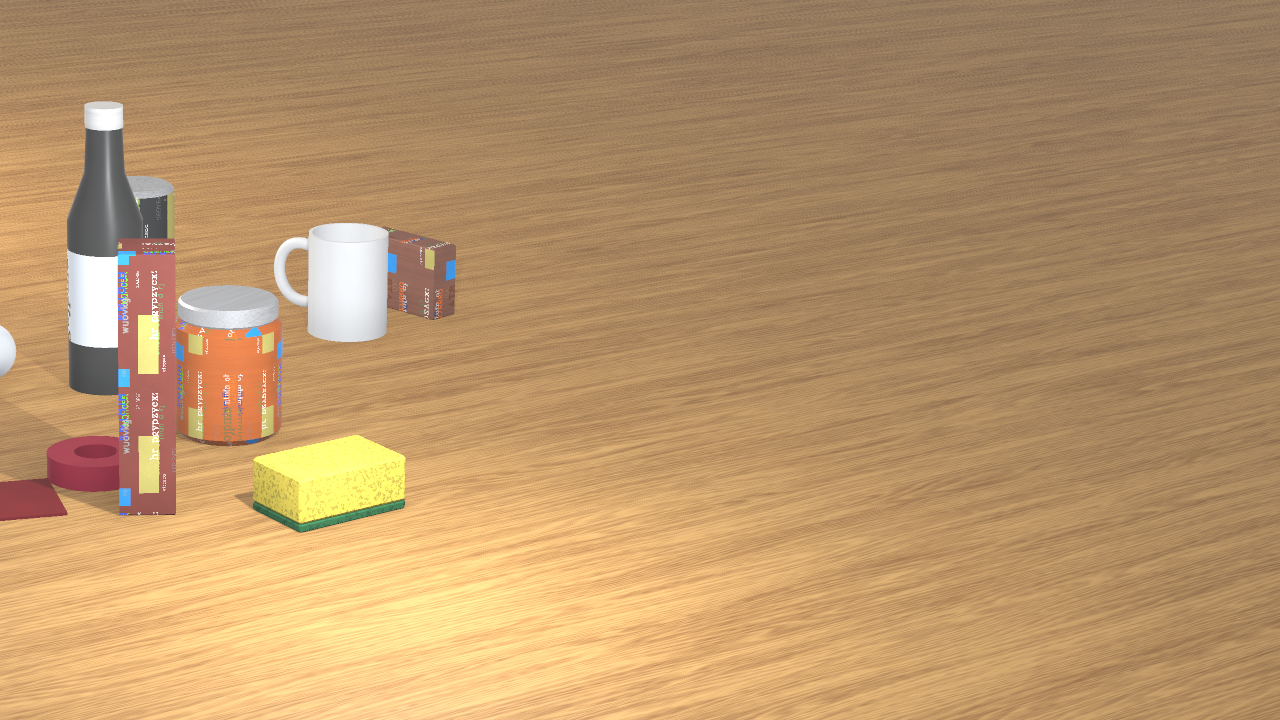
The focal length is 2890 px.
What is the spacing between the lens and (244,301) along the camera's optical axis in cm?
221.2

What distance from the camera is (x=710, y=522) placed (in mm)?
2104

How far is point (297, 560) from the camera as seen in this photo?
1.995 meters

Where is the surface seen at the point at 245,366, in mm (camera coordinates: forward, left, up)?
(2197, 300, -5)

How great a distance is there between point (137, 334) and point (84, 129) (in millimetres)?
1256

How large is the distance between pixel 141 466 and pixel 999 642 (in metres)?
0.619

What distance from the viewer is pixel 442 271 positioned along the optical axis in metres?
2.564

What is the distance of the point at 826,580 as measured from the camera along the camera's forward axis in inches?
78.85

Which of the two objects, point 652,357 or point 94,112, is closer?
point 94,112

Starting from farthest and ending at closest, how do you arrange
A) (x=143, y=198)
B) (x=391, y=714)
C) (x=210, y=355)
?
1. (x=143, y=198)
2. (x=210, y=355)
3. (x=391, y=714)

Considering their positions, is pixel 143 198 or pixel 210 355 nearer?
pixel 210 355

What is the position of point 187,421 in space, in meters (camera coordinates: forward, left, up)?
(2.216, 0.346, -0.047)

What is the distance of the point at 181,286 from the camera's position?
263.8 cm

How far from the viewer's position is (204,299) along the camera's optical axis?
7.259 feet

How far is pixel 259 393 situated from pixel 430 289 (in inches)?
14.87

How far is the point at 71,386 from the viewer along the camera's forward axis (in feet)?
7.666

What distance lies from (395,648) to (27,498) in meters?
0.374
